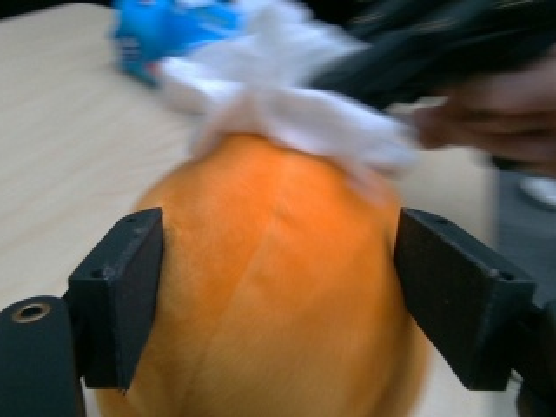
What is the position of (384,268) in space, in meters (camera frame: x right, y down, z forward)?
(0.026, 0.015, 0.097)

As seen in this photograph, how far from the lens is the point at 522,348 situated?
0.231ft

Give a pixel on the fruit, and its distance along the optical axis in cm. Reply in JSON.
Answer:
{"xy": [273, 287], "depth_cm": 9.9}

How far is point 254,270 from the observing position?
9.9 cm

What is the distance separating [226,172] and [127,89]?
306mm

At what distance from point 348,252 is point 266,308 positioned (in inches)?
1.00

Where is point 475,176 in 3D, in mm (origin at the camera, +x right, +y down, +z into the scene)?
(165, -27, 331)

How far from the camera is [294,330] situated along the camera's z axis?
0.320 ft

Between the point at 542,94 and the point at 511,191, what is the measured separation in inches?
59.30

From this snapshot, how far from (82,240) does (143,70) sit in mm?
211

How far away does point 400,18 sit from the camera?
13.0 cm

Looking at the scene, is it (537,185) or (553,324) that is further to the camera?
(537,185)

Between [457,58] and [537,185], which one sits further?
[537,185]

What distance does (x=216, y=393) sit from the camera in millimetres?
90

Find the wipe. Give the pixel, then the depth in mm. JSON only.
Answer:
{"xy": [287, 105], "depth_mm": 110}

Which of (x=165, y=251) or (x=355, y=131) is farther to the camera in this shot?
(x=355, y=131)

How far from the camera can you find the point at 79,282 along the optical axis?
0.201 ft

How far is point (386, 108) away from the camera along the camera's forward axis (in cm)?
12.3

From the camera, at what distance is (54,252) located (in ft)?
0.672
